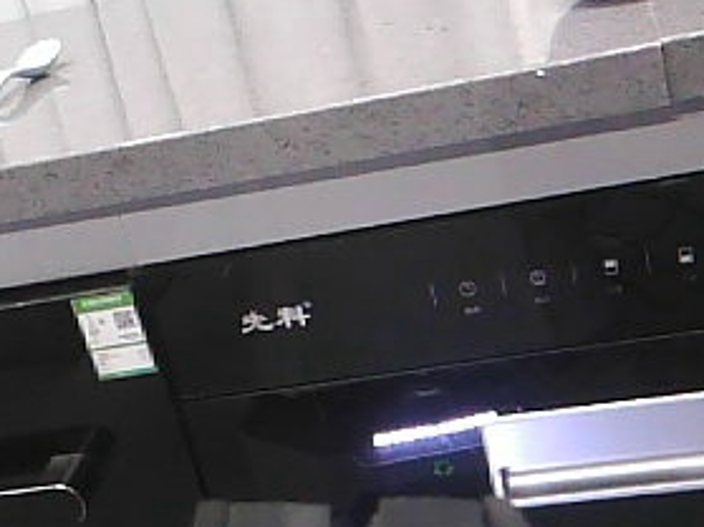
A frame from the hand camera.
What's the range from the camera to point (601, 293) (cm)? Maybe 82.2 centimeters.
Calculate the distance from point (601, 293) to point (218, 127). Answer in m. 0.272 meters or so.
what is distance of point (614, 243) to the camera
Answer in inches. It's 31.8 inches away.
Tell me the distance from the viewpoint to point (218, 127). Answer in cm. 80.0 centimeters or so.
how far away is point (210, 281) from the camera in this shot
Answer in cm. The depth is 85.9 centimeters.
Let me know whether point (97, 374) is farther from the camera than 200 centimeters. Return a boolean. false
